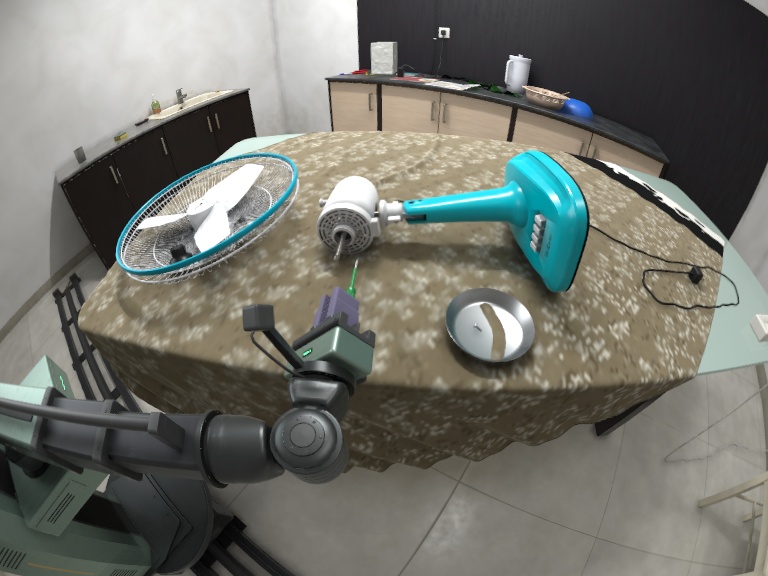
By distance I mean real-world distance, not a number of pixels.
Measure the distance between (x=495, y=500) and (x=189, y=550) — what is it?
97.1cm

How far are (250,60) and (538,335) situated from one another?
348.6 cm

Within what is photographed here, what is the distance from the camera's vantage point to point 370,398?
0.42m

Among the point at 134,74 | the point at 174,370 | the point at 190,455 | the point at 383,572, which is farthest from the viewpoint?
the point at 134,74

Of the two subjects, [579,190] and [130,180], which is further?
[130,180]

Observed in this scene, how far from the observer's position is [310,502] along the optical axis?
0.86 meters

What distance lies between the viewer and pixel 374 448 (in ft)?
1.83

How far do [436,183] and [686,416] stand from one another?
162.7cm

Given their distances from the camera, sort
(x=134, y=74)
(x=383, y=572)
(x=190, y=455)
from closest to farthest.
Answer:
(x=190, y=455), (x=383, y=572), (x=134, y=74)

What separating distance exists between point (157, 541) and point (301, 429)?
865mm

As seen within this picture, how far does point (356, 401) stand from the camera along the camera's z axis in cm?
43.5

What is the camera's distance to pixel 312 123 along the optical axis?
3033 millimetres

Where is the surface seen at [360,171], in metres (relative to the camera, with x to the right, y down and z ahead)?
(-0.065, -0.321, 0.824)

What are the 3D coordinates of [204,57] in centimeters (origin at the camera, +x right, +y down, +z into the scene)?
(-164.2, -210.9, 200.0)

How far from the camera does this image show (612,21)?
3.514 feet

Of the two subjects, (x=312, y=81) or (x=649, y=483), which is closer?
(x=649, y=483)

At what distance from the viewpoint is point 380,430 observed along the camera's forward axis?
1.714ft

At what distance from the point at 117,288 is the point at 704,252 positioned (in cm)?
159.5

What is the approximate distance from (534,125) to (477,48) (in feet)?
2.75

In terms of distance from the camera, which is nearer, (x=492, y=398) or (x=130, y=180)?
(x=492, y=398)

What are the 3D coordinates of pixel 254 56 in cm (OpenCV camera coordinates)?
(-132.8, -237.4, 242.4)

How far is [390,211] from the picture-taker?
1.783 ft

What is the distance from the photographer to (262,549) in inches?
28.54
